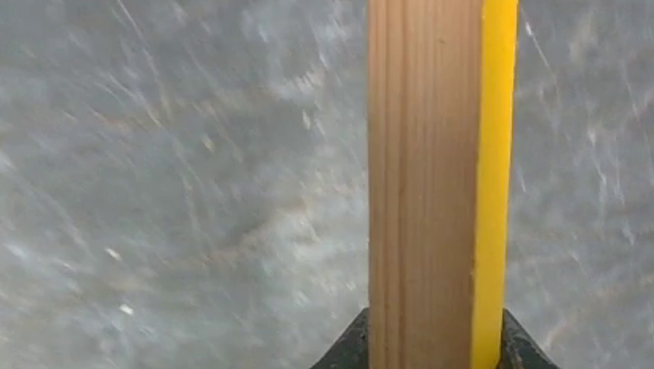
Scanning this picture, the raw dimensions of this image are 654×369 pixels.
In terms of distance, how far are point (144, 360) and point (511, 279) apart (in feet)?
0.55

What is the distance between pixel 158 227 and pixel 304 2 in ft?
0.35

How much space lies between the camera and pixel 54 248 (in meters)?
0.28

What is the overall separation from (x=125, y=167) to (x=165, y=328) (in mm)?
69

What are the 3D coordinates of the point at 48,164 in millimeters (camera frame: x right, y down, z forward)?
(-102, -6, 277)

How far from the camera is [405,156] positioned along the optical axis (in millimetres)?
80

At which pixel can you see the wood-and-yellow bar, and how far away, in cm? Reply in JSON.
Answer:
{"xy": [428, 101], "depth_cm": 7.7}

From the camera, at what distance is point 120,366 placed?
296 millimetres

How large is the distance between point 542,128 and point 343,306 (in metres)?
0.12

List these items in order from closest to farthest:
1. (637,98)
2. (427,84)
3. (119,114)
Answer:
(427,84) < (119,114) < (637,98)

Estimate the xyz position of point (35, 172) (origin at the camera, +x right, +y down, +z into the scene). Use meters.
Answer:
(-0.106, -0.003, 0.276)

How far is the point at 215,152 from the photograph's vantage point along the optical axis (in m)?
0.28

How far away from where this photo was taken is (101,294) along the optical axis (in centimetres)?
28.9

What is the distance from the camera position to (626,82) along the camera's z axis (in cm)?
30.6

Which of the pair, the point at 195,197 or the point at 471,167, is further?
the point at 195,197

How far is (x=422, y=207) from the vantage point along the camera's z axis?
0.264 feet

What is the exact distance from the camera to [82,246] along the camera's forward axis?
0.28 meters

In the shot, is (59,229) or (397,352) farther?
(59,229)
